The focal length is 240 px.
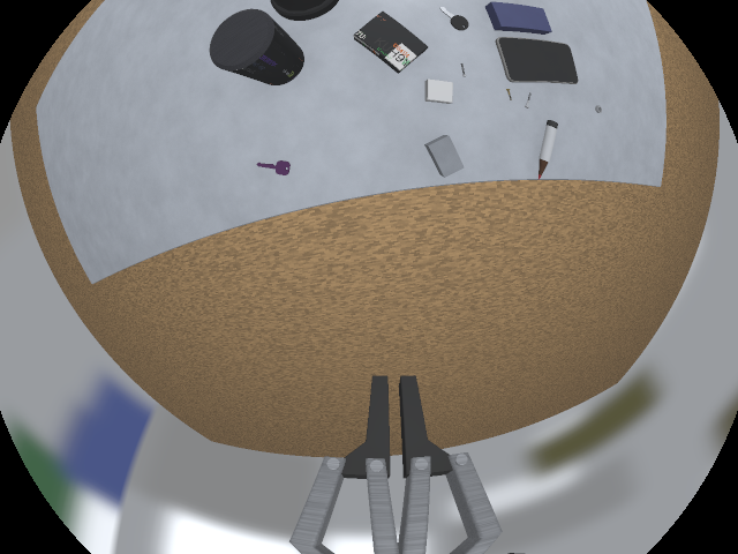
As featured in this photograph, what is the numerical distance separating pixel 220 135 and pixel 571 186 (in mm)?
1539

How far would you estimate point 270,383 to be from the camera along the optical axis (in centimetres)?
195.0

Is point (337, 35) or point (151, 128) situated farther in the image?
point (151, 128)

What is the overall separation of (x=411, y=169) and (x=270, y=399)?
255.3 centimetres

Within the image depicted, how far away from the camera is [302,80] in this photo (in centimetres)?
23.2

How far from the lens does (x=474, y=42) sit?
19.3 cm

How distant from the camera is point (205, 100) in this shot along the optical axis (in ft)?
0.75

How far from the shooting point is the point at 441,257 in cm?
123.1

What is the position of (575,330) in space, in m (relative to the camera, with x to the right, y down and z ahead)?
(1.921, 0.498, 1.655)

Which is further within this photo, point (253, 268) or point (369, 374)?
point (369, 374)

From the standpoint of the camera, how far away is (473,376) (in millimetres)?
1911

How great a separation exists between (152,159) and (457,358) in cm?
198.4

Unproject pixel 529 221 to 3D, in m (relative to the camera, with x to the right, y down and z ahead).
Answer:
(0.869, -0.302, 1.097)

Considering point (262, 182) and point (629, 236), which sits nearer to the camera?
point (262, 182)

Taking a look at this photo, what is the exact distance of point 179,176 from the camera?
0.947 feet

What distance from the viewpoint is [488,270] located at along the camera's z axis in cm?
127.7

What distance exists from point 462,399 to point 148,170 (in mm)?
2748
